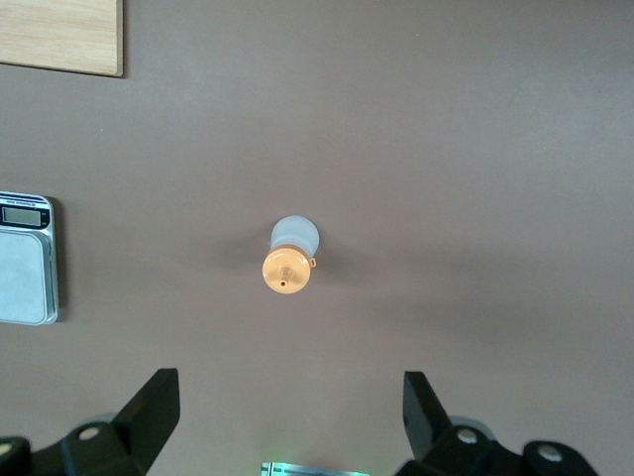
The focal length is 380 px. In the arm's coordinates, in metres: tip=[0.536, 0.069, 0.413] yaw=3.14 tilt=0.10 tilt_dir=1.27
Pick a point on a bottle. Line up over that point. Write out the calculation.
Bottle: at (290, 255)
Where the gripper would land: (317, 221)
Offset right in the image ≈ -0.025 m
Offset up in the image ≈ -0.011 m
Image right, in the arm's axes = (cos(yaw), sin(yaw)) = (cos(3.14), sin(3.14)) = (-1.000, 0.002)
Image up, in the arm's axes = (-sin(yaw), cos(yaw)) = (-0.002, -1.000)
Move = offset right × image right + offset up × image up = -0.025 × (-1.000, 0.002) + (-0.011) × (-0.002, -1.000) = (0.025, 0.011) m
New position = tip + move = (0.536, 0.069) + (0.025, 0.011) = (0.561, 0.080) m
Distance to move = √(0.025² + 0.011²) = 0.027 m
Lined up before the move (within 0.02 m)? 0.027 ≥ 0.02, so no
